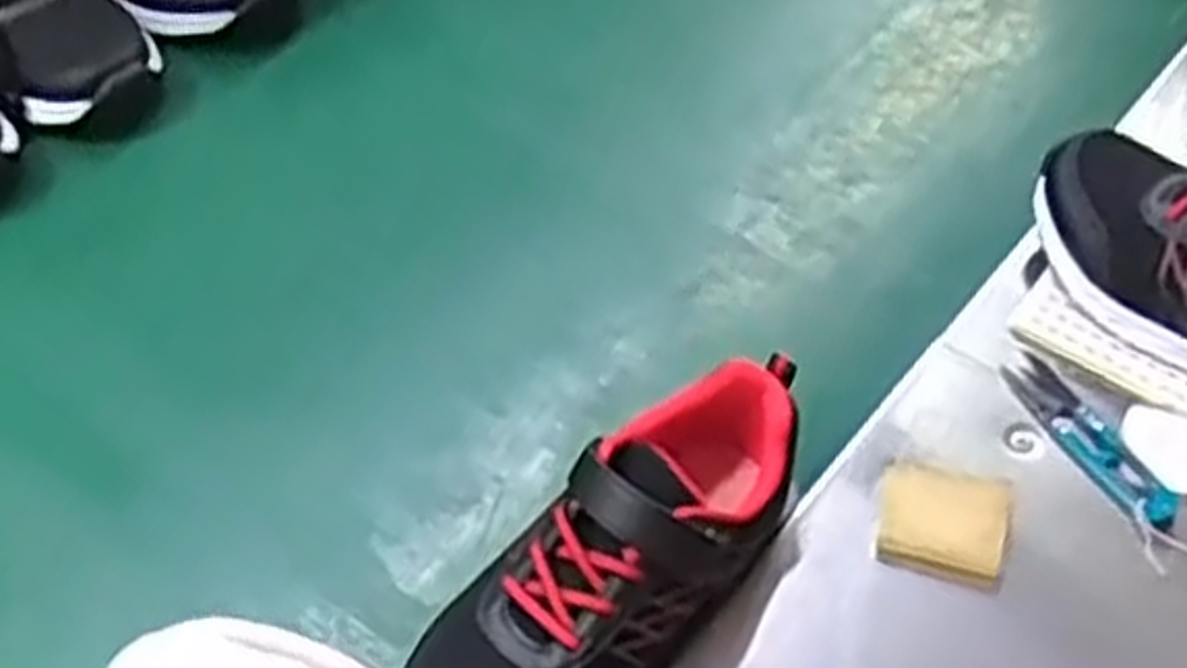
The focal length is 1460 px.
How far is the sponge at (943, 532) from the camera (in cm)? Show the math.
Opposite edges: (877, 506), (1010, 535)
True size ≈ 6.2 cm
Apparent size = √((1010 − 877)² + (535 − 506)²) = 136 px
Distance = focal length × true size / apparent size = 1460 × 6.2 / 136 = 66.6 cm
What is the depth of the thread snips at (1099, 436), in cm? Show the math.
Opposite edges: (1005, 365), (1171, 530)
True size ≈ 11.1 cm
Apparent size = √((1171 − 1005)² + (530 − 365)²) = 234 px
Distance = focal length × true size / apparent size = 1460 × 11.1 / 234 = 69.3 cm
